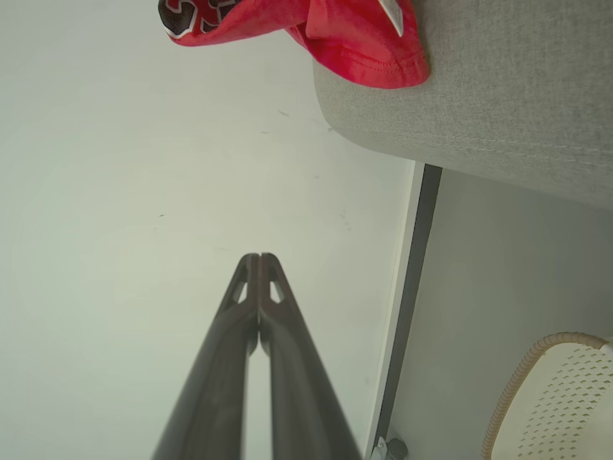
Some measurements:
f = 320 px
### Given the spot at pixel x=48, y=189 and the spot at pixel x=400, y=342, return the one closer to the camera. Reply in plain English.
Of the spot at pixel x=48, y=189 and the spot at pixel x=400, y=342, the lower depth value goes to the spot at pixel x=48, y=189.

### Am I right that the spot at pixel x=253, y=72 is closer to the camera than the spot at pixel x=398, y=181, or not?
Yes

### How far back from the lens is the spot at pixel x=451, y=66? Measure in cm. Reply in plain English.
In this image, the depth of the spot at pixel x=451, y=66 is roughly 18.8 cm.

